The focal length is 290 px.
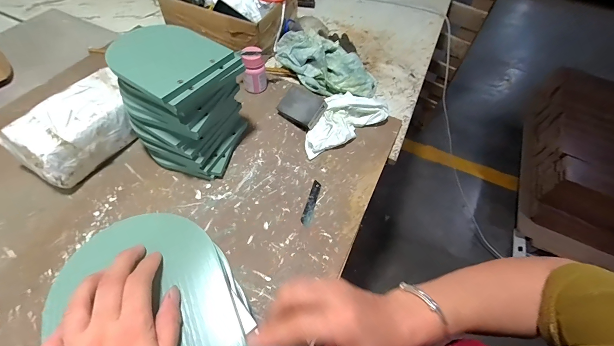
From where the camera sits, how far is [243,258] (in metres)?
0.49

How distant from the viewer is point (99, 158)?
552 mm

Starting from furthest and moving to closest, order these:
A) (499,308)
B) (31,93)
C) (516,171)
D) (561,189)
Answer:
(516,171), (561,189), (31,93), (499,308)

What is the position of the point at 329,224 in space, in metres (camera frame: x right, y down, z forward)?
(0.042, 0.096, 0.534)

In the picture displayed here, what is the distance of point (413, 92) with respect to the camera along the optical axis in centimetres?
78.6

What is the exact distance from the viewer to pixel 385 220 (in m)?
1.49

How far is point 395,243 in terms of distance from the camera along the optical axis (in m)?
1.45

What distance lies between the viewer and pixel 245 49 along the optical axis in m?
0.67

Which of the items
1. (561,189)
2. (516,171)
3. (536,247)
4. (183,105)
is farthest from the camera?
(516,171)

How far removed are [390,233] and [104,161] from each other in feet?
4.16

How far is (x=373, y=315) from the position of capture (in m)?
0.24

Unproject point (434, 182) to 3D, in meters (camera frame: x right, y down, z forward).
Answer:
(0.762, 0.060, 1.713)

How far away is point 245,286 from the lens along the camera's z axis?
0.47m

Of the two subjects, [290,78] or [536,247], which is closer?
[290,78]

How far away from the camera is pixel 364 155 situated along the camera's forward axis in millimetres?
636

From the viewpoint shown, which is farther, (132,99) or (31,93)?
(31,93)

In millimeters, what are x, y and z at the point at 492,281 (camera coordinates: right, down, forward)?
(198, 115, 305)

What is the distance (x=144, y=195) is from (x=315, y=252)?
0.34 m

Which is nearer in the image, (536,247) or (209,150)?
(209,150)

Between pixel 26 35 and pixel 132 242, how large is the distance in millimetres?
985

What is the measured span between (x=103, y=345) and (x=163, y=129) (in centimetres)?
36.1

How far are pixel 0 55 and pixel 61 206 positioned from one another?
490mm

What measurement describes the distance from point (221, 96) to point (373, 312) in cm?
42.8
